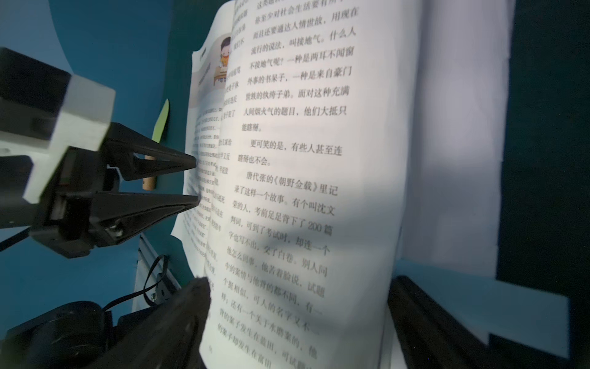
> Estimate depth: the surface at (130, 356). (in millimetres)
About 60mm
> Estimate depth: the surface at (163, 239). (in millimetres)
About 381mm
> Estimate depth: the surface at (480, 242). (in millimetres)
About 86mm
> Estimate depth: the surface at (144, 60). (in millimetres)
About 503mm
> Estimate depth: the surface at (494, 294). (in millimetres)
About 82mm
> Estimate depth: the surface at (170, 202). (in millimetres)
About 199mm
